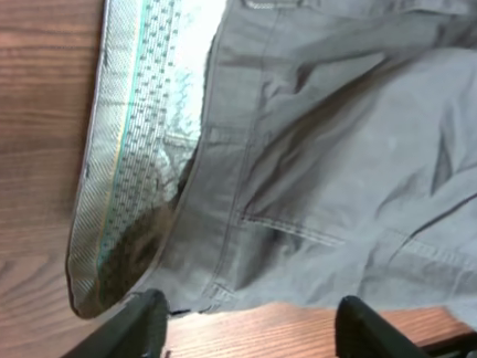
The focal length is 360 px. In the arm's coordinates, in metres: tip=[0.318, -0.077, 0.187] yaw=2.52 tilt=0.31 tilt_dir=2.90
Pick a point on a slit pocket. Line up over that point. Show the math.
Slit pocket: at (294, 228)
Going straight down, the gripper lands at: (180, 145)
Error right in the image ≈ 0.074 m
Error up in the image ≈ -0.054 m
Image right, in the arm's axes = (cos(yaw), sin(yaw)) = (cos(2.52), sin(2.52)) = (-0.813, 0.582)
Image up, in the arm's axes = (-sin(yaw), cos(yaw)) = (-0.582, -0.813)
Move = error right × image right + error up × image up = 0.074 × (-0.813, 0.582) + (-0.054) × (-0.582, -0.813) = (-0.029, 0.087) m
Goal = tip + move = (0.318, -0.077) + (-0.029, 0.087) = (0.289, 0.010) m
Length of the move = √((-0.029)² + 0.087²) = 0.092 m
Already lined up (within 0.02 m)? 0.092 ≥ 0.02, so no
